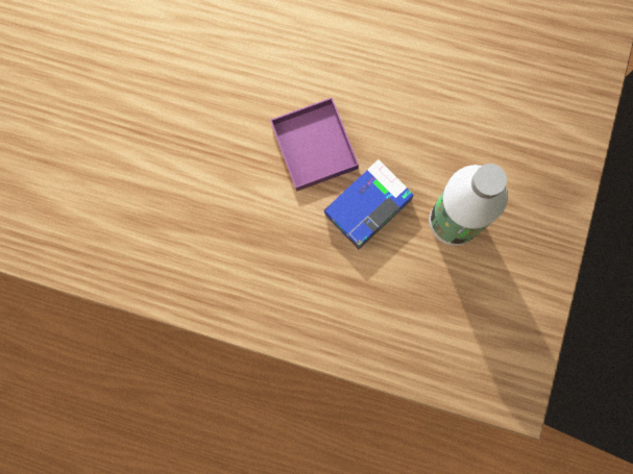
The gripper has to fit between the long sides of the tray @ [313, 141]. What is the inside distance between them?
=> about 3 inches
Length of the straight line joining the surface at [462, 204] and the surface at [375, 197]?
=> about 6 inches
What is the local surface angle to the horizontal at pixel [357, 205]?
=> about 0 deg
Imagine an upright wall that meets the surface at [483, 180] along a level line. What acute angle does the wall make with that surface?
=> about 90 deg
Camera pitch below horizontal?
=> about 79 deg
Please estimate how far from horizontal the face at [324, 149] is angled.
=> about 0 deg
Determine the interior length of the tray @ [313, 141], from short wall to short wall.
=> about 4 inches
